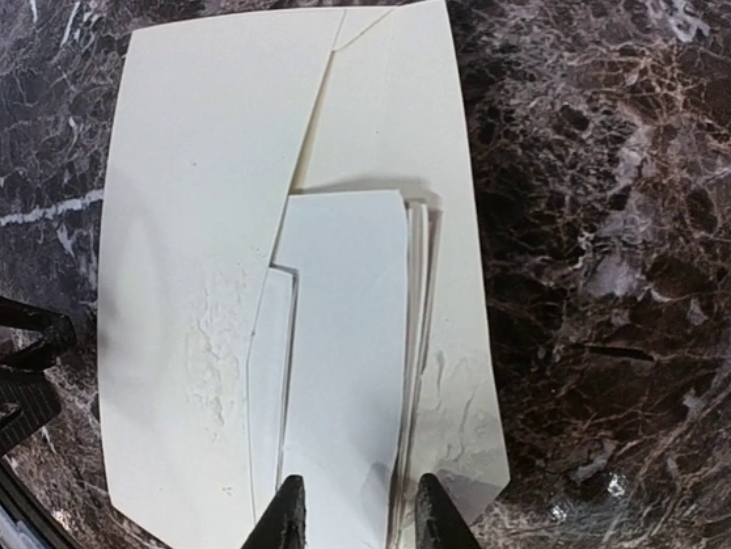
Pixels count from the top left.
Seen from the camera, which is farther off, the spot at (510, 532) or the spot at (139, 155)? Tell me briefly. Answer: The spot at (139, 155) is further away.
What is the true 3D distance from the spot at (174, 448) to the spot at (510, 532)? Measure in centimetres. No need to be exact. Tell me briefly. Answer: It's about 13 centimeters.
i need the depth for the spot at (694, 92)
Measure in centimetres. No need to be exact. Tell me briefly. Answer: Close to 8 centimeters.
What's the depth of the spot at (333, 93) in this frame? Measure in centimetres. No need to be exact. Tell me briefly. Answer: 12 centimeters or so.
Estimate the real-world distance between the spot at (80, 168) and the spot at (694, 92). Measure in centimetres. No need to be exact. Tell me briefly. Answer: I get 23 centimeters.
